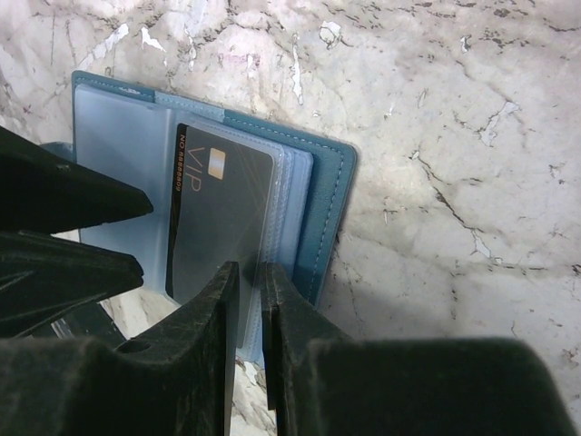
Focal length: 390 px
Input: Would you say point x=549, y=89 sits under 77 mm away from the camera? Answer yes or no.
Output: no
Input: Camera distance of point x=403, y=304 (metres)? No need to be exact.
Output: 0.13 m
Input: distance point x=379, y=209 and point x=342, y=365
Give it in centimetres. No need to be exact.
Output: 10 cm
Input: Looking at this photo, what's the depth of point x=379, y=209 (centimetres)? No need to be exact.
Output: 13 cm
